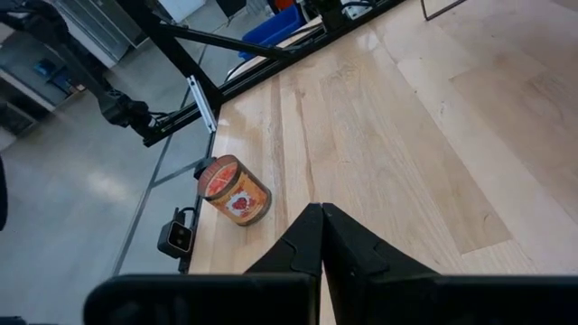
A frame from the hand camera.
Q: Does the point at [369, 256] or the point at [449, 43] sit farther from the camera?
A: Looks like the point at [449, 43].
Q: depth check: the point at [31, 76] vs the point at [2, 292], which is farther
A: The point at [31, 76], by depth.
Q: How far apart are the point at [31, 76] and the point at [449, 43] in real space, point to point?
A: Looks like 21 feet.
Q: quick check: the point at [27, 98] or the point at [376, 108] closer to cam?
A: The point at [376, 108] sits closer.
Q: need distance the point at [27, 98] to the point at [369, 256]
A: About 22 feet.
